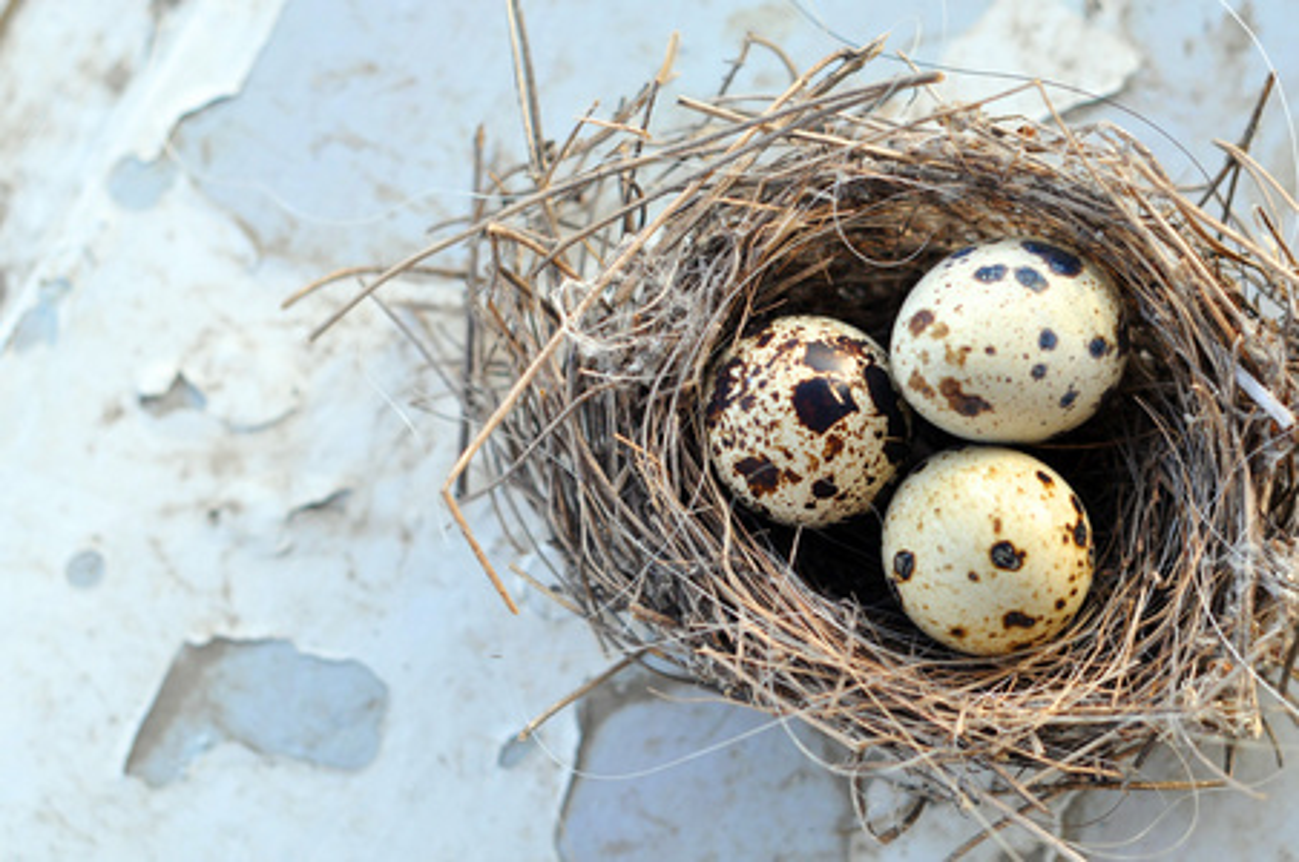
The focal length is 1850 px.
> What depth would a depth sensor at the camera report for the speckled egg at (1010,343), in cm? Round it. Say it as you would aloud.
twenty-four centimetres
